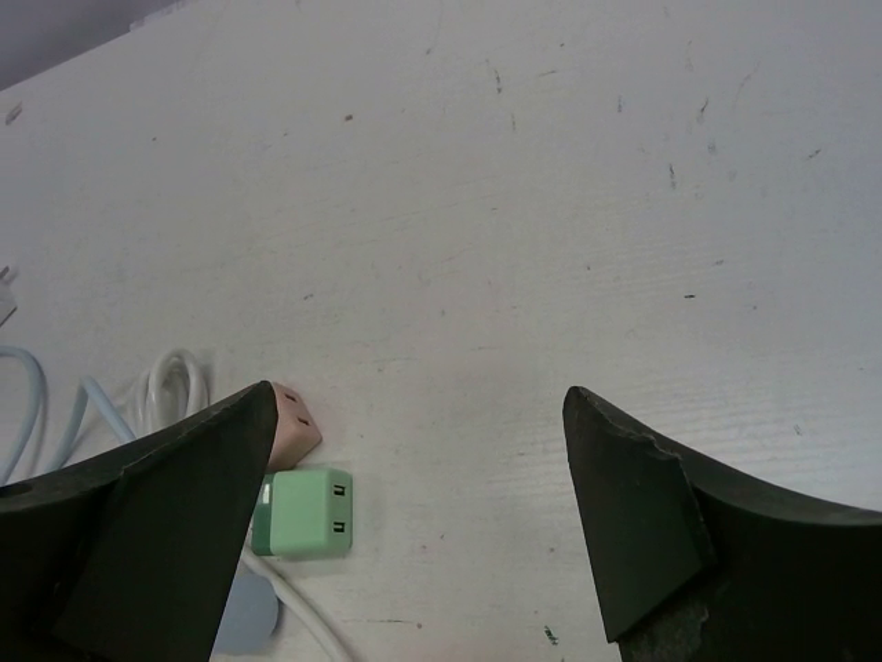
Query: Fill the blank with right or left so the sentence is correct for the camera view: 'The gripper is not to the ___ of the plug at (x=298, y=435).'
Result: left
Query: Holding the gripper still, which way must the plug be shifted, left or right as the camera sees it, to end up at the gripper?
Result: right
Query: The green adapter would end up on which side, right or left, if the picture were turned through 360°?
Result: left
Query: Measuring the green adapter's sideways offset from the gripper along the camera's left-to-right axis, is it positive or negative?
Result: negative
